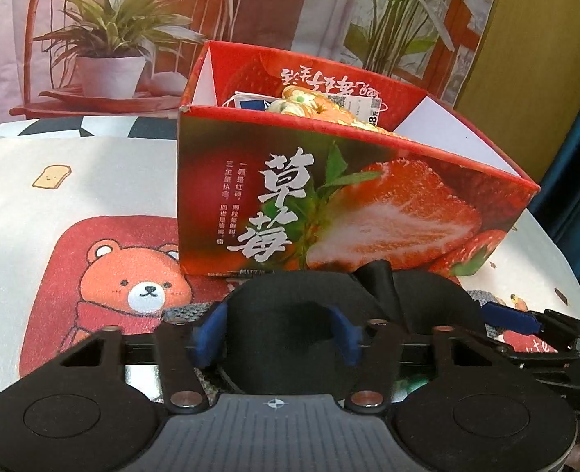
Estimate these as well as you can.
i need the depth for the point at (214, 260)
20.2 centimetres.
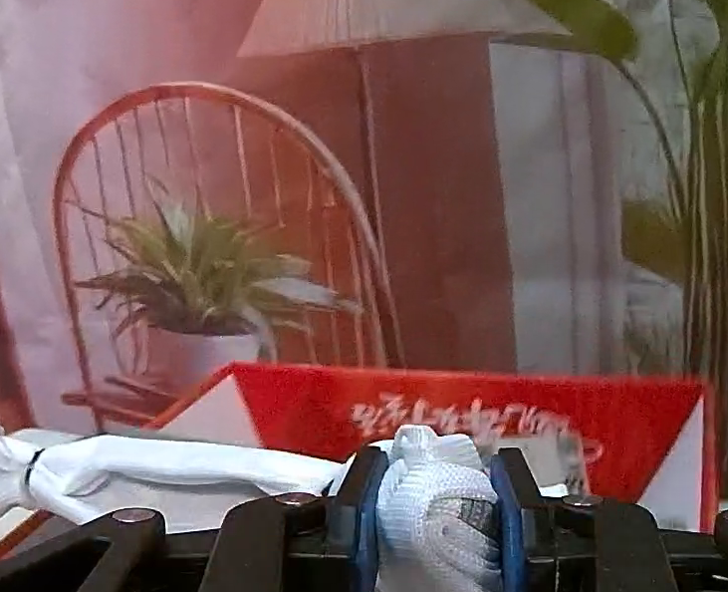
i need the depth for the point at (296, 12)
60.9 centimetres.
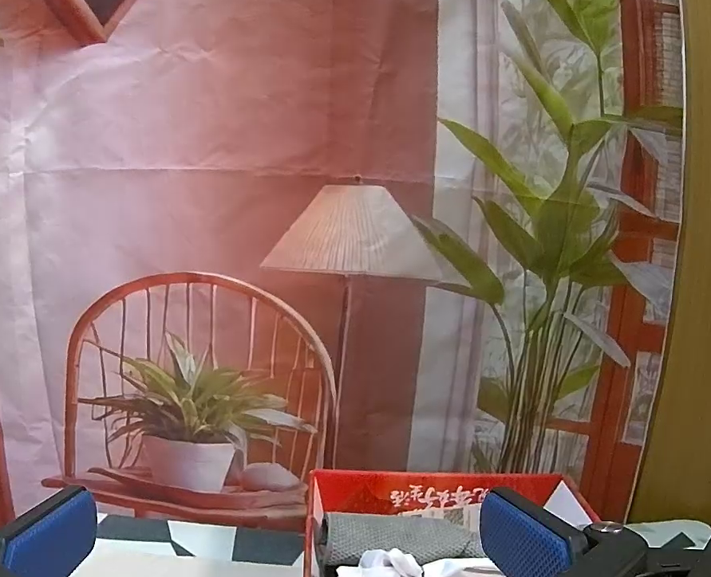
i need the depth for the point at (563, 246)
78.0 centimetres.
